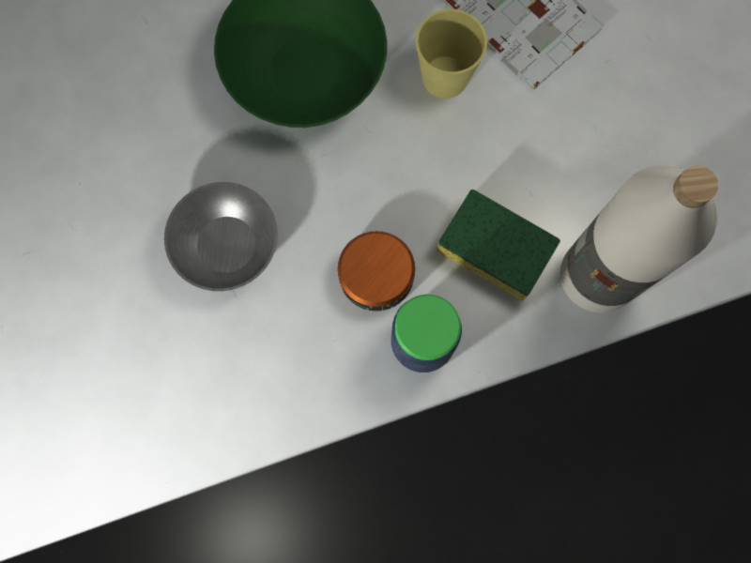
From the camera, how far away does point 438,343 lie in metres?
0.86

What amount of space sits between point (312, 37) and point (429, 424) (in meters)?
0.76

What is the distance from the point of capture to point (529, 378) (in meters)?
1.56

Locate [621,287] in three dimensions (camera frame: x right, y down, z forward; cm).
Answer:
(24.0, 0.6, 84.6)

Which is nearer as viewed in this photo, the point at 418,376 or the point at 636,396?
the point at 418,376

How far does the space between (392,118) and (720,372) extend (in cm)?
88.5

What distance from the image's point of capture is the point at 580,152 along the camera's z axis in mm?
1010

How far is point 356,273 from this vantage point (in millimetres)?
943

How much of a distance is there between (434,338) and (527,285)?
142 mm

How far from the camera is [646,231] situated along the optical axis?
72.7 cm

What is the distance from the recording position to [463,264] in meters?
0.97

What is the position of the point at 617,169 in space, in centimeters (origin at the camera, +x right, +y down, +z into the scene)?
(28.0, -13.0, 100.6)

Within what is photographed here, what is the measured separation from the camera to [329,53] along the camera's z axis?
1.03 m

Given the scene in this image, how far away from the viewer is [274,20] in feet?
3.38

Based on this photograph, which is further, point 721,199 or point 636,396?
point 636,396

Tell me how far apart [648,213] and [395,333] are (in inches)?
10.97

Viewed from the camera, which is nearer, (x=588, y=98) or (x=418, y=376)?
(x=418, y=376)
